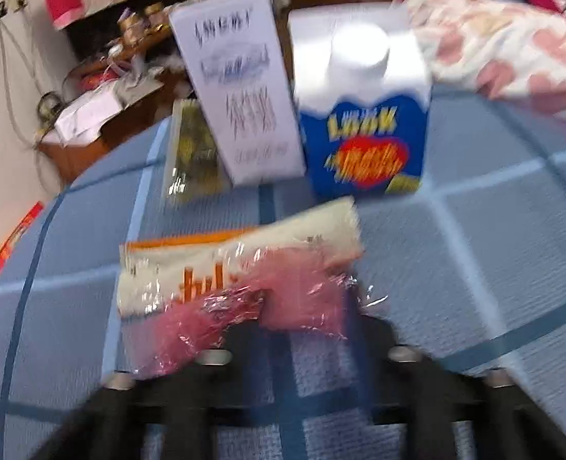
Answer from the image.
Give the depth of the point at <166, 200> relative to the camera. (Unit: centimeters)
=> Approximately 23.4 cm.
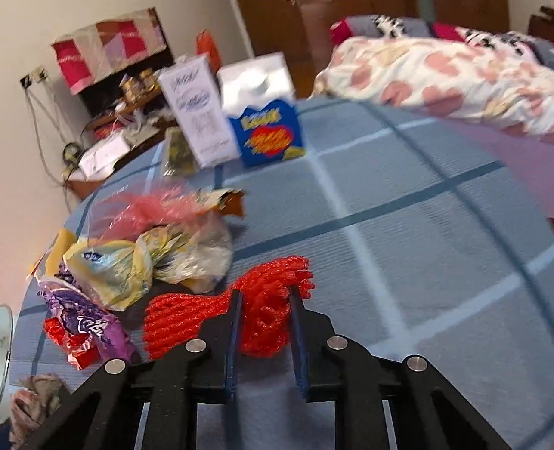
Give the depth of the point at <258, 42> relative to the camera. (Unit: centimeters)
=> Approximately 323.4 cm.
